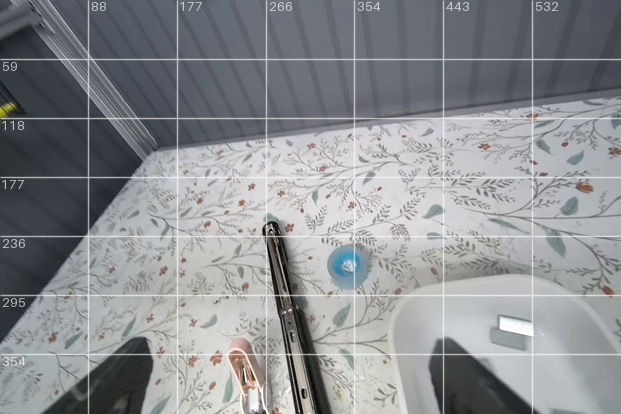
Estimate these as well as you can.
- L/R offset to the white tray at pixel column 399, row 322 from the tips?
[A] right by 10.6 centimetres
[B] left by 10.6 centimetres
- A
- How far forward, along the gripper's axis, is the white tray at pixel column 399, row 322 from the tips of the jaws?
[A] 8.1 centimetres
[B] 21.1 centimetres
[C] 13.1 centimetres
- C
